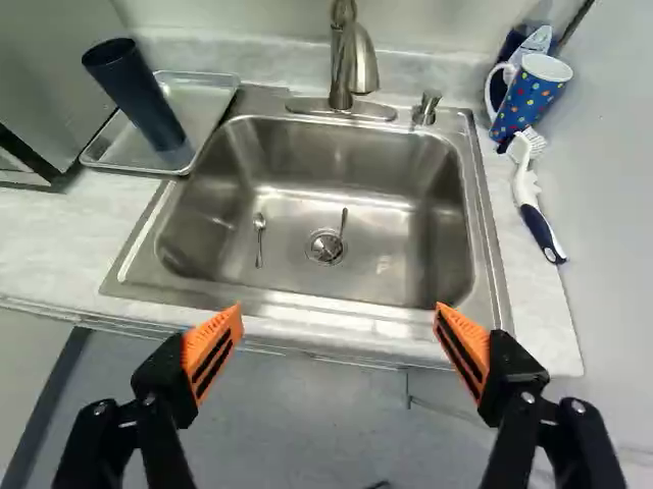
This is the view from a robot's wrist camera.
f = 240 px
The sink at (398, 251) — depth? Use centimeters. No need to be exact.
63 centimeters.
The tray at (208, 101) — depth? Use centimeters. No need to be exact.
58 centimeters.
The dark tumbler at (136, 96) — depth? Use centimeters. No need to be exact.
40 centimeters.
